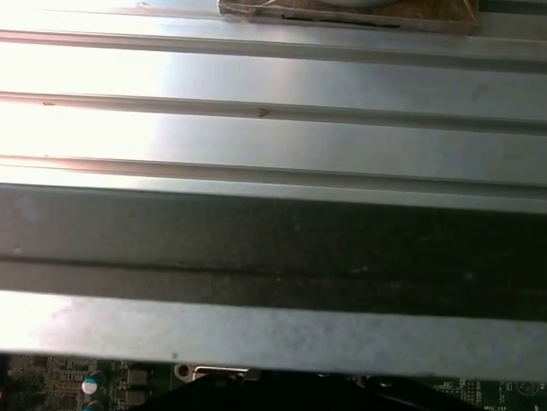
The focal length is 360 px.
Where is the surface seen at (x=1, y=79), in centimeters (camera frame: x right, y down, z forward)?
(-16.9, -7.8, 21.9)

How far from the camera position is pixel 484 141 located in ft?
0.706

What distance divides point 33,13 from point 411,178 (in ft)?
0.852

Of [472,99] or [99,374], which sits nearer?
[99,374]

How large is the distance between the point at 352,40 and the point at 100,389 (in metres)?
0.246

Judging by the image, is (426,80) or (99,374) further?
(426,80)

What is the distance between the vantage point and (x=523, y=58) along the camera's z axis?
0.732 ft

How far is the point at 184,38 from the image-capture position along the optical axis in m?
0.224

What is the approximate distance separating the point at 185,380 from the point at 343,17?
0.227 meters

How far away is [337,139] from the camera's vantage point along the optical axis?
0.218m

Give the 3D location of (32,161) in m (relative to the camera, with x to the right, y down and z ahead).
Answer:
(-0.147, -0.027, 0.215)

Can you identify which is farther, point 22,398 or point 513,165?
point 513,165

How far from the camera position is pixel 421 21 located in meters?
0.216

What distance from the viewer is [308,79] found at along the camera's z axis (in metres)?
0.221

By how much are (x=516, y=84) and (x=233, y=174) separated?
0.602 feet

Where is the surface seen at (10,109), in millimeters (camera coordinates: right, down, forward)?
(-162, -59, 217)

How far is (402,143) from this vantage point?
0.711ft

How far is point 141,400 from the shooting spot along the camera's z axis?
173 millimetres

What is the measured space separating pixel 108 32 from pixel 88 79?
0.108 feet

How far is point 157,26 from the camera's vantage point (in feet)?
0.740

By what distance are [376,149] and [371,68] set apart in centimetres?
5.1
